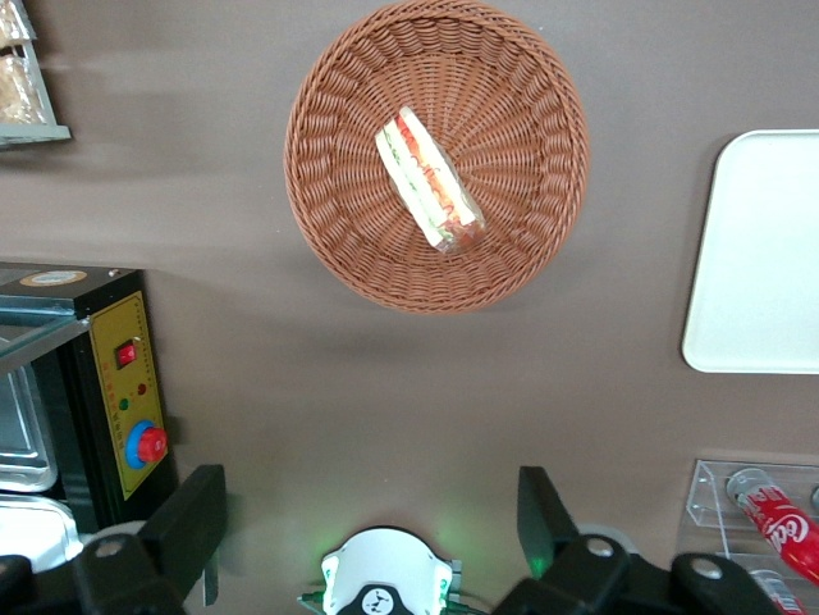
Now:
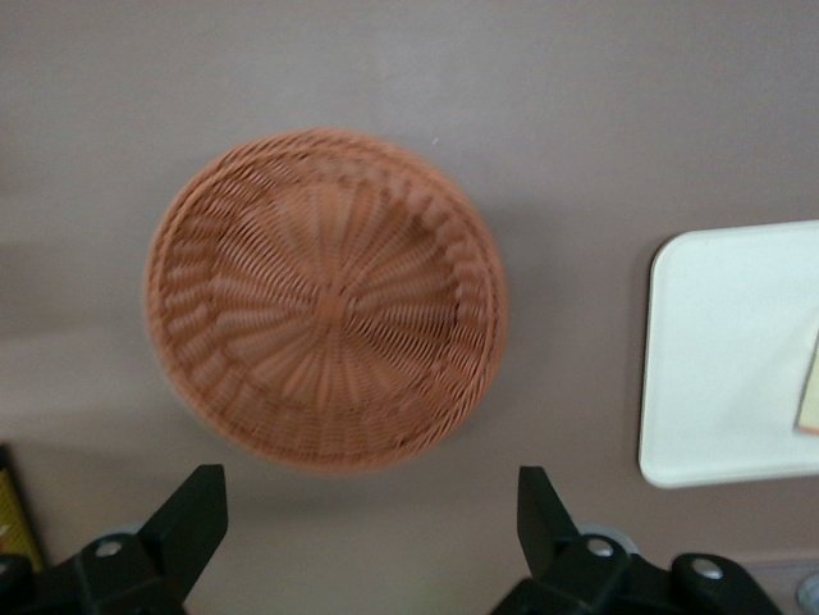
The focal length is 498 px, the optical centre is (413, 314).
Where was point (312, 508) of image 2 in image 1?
[388, 358]
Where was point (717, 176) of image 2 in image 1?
[790, 79]
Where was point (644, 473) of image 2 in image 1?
[686, 357]
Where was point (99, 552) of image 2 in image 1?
on the gripper
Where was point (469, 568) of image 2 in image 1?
[516, 432]
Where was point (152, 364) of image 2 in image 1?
[272, 210]
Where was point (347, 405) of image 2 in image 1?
[433, 261]
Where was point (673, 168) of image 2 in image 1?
[750, 69]
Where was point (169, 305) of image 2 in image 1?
[303, 148]
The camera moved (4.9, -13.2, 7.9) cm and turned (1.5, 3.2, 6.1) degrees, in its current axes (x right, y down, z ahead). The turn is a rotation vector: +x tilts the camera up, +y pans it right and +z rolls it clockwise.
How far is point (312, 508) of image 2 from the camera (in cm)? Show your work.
Match in image 1: (388, 358)
Lens distortion: small
With the camera's turn undone = (388, 358) rotated by (-1.5, -3.2, -6.1) degrees = (366, 375)
Parallax in y = 375 - 508 = -133 px
Pixels from centre = 375 - 314 = 61 px
Depth = (focal length * move down - pixels from centre * move ahead) / parallax = (498 * (-13.2) - 61 * 7.9) / (-133) = (-6573.6 - 481.9) / (-133) = -7055.5 / (-133) = 53.0 cm
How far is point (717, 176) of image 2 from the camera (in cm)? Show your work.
Match in image 1: (790, 79)
Lens distortion: small
With the camera's turn undone = (790, 79) rotated by (-1.5, -3.2, -6.1) degrees = (719, 68)
Parallax in y = 68 - 176 = -108 px
Pixels from centre = 68 - 314 = -246 px
Depth = (focal length * move down - pixels from centre * move ahead) / parallax = (498 * (-13.2) - (-246) * 7.9) / (-108) = (-6573.6 - (-1943.4)) / (-108) = -4630.2 / (-108) = 42.9 cm
